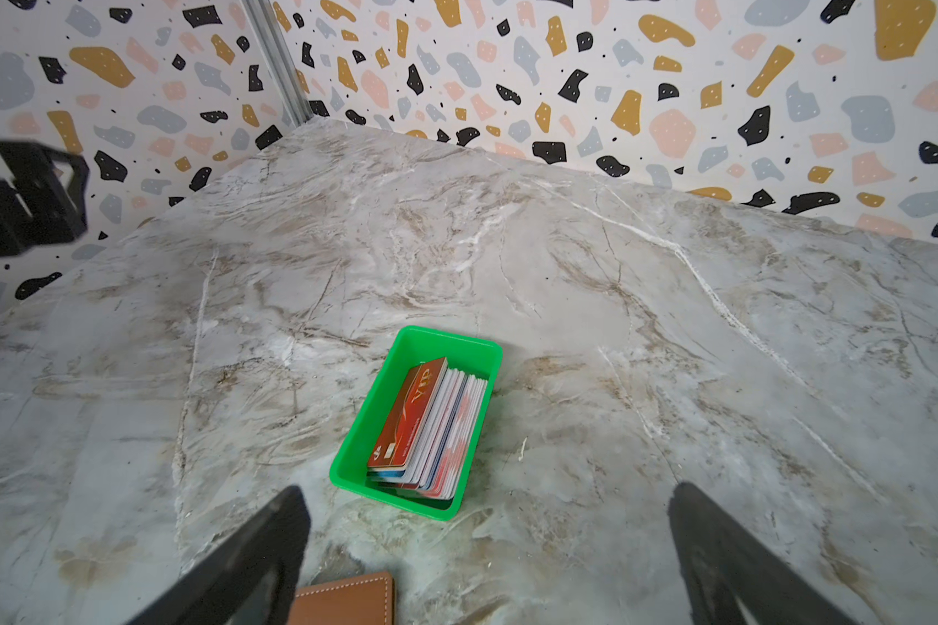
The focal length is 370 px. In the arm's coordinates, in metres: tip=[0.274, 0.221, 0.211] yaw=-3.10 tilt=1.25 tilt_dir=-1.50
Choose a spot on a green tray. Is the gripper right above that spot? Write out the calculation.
Green tray: at (419, 345)
Going straight down, the gripper lands at: (513, 612)
Offset right in the picture ≈ -0.075 m
Offset up in the picture ≈ 0.176 m
Picture right, in the arm's axes = (cos(yaw), sin(yaw)) = (cos(-3.10), sin(-3.10)) = (-0.999, -0.042)
Picture up, in the arm's axes = (-sin(yaw), cos(yaw)) = (0.042, -0.999)
Move = offset right × picture right + offset up × picture up = -0.075 × (-0.999, -0.042) + 0.176 × (0.042, -0.999) = (0.082, -0.173) m
Goal = tip + move = (0.274, 0.221) + (0.082, -0.173) = (0.356, 0.048) m
Length of the move = √(0.082² + (-0.173)²) = 0.191 m
Lined up (within 0.02 m)? 0.191 ≥ 0.02, so no
